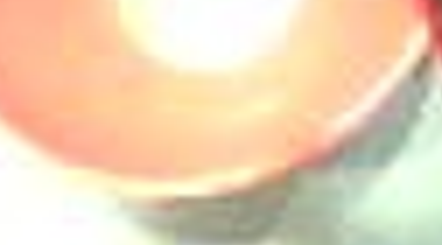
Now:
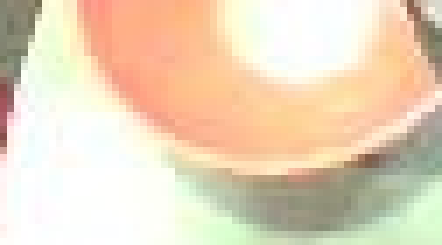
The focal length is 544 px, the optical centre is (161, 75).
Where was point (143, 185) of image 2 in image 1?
[43, 202]
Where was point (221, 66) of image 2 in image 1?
[115, 74]
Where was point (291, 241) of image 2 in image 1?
out of view
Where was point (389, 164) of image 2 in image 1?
[314, 162]
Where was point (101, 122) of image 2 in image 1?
out of view
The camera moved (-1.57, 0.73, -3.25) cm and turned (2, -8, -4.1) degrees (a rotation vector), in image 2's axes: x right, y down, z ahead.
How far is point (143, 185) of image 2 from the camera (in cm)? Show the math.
Match in image 1: (43, 202)
Lens distortion: too large to triangulate
Depth: about 28.6 cm
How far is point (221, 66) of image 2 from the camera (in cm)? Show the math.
Match in image 1: (115, 74)
Lens distortion: small
Corrected for the turn = (115, 74) rotated by (-2, 8, 4.1) degrees = (191, 92)
Parallax in x = 191 - 221 = -30 px
Pixels from centre = 191 - 161 = 30 px
Depth = (focal length * move right - pixels from centre * move ahead) / parallax = (544 * (-1.57) - 30 * (-3.25)) / (-30) = (-854.08 - (-97.5)) / (-30) = -756.58 / (-30) = 25.2 cm
